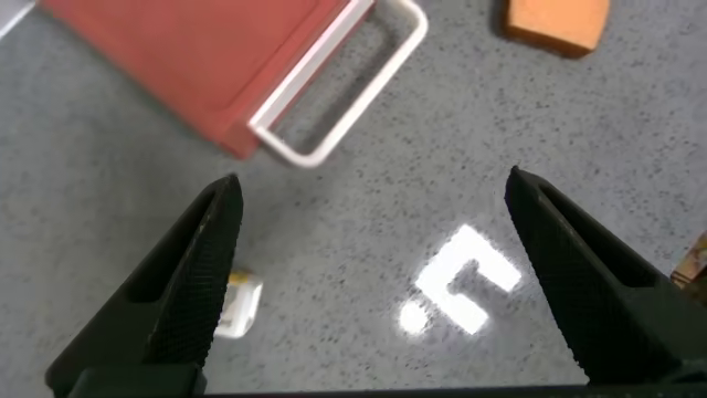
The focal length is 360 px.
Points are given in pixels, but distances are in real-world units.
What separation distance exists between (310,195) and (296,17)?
13.2 centimetres

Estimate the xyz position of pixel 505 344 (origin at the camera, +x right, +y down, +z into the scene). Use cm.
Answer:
(13.3, 12.3, 29.7)

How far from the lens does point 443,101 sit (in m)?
0.305

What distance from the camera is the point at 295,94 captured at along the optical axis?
289 millimetres

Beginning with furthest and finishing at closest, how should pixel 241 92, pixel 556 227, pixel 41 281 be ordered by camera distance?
pixel 41 281 > pixel 241 92 > pixel 556 227

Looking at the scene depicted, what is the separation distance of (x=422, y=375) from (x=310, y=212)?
6.37 inches

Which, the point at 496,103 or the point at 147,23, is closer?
the point at 147,23

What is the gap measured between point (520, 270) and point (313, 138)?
20.7 centimetres

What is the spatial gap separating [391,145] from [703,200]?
0.281 meters

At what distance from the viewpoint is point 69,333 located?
28.0 cm

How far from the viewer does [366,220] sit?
296 millimetres

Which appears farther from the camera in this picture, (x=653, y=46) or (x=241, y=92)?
(x=653, y=46)

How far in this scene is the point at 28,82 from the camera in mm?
289

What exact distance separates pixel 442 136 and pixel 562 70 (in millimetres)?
125

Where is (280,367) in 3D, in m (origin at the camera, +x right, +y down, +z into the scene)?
(-0.054, 0.137, 0.286)

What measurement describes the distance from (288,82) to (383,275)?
0.167 metres

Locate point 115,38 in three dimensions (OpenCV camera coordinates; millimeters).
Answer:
(-142, -98, 218)

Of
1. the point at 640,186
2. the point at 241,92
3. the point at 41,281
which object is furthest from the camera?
the point at 640,186

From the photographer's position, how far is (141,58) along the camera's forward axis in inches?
8.62

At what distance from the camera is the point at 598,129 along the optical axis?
311 millimetres

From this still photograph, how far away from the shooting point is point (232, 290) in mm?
248

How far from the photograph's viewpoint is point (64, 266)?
282 millimetres
